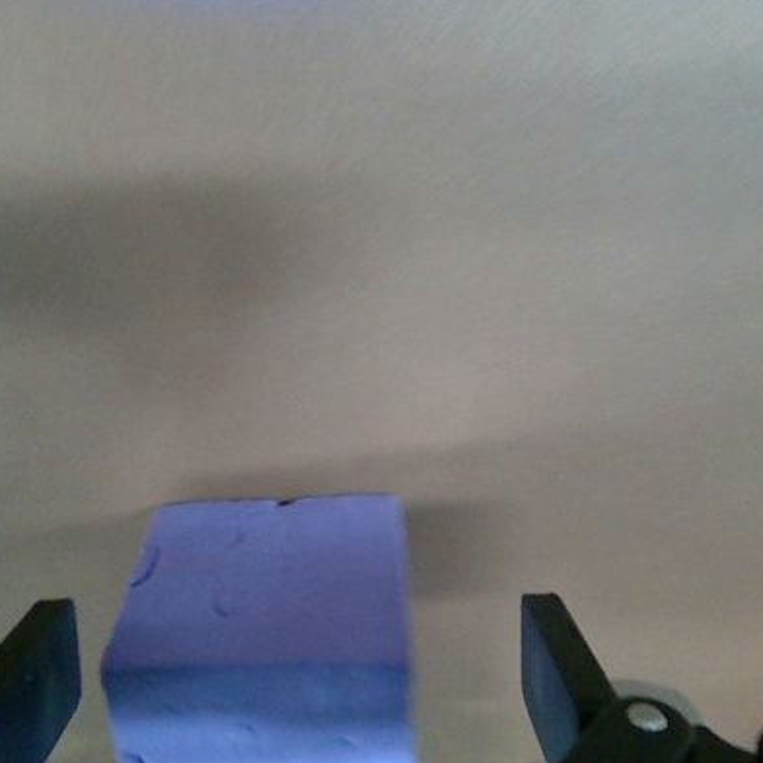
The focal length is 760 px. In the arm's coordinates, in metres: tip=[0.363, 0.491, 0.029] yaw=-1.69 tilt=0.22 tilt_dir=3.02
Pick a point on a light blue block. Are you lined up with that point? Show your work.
Light blue block: at (255, 664)
Going straight down, the gripper lands at: (303, 606)
Gap right in the image ≈ -0.007 m
Gap up in the image ≈ 0.010 m (measured parallel to the ground, though from here the point appears below the landing spot)
Image right, in the arm's axes = (cos(yaw), sin(yaw)) = (cos(-1.69), sin(-1.69)) = (-0.119, -0.993)
Image up, in the arm's axes = (-sin(yaw), cos(yaw)) = (0.993, -0.119)
Move = gap right · image right + gap up · image up = -0.007 · (-0.119, -0.993) + 0.010 · (0.993, -0.119) = (0.011, 0.006) m
New position = tip + move = (0.363, 0.491) + (0.011, 0.006) = (0.374, 0.497) m
Distance to move = √(0.011² + 0.006²) = 0.013 m
Lined up (within 0.02 m)? 0.013 < 0.02, so yes
